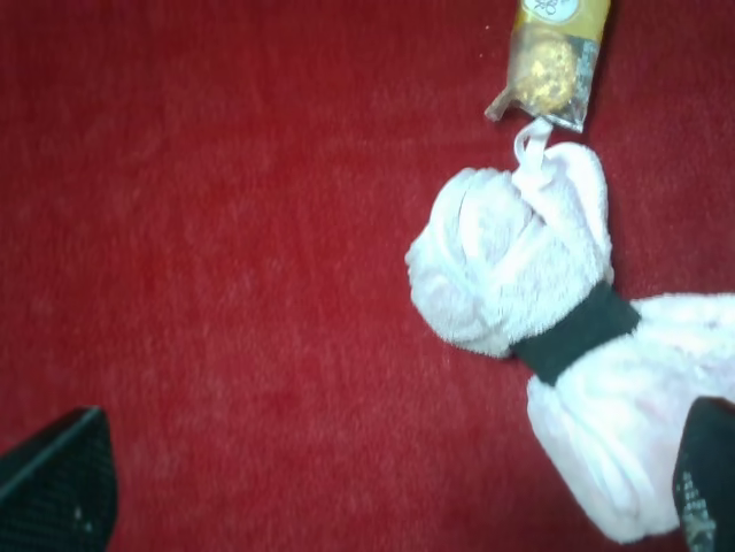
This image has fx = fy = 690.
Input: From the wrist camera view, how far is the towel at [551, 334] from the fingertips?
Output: 198 mm
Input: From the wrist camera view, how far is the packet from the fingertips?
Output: 288 mm
